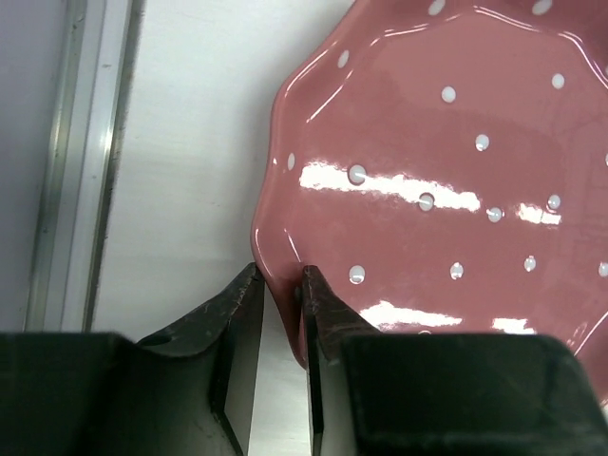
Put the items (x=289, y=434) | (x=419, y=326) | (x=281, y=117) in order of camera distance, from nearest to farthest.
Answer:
1. (x=289, y=434)
2. (x=281, y=117)
3. (x=419, y=326)

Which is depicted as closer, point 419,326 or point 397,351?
point 397,351

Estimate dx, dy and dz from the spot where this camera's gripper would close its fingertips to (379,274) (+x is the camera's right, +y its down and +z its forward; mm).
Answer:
(39, 1, 3)

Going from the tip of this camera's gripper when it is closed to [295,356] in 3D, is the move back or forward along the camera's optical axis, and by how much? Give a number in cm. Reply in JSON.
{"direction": "back", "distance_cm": 11.7}

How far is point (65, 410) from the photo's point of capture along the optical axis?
30 mm

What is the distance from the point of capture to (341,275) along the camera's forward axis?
5.92 inches

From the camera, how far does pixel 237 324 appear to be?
0.283 ft

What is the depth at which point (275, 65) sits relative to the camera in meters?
0.150

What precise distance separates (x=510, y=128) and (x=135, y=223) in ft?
0.522

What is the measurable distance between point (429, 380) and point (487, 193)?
0.147m

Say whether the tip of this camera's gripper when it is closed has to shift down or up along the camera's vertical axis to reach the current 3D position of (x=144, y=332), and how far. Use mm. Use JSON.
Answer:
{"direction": "down", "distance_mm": 24}

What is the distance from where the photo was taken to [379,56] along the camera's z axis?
143 mm

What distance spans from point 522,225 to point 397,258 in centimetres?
5.9

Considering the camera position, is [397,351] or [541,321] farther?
[541,321]

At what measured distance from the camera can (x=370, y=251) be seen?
0.495 feet

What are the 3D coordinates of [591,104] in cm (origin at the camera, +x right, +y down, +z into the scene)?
(12.6, -5.5, 15.8)

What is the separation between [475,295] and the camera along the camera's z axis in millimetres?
161

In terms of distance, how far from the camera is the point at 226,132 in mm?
150

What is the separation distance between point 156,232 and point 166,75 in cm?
6.2

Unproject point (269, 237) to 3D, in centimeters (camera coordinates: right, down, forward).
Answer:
(-1.0, 0.2, 14.2)

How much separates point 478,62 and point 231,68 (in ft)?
0.327

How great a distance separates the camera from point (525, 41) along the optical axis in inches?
5.93

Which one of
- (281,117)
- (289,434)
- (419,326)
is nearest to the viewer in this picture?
(289,434)

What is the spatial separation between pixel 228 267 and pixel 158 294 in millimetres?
30

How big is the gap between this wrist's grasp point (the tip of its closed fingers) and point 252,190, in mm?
36

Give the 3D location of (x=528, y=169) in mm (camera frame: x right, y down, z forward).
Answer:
(99, -27, 159)
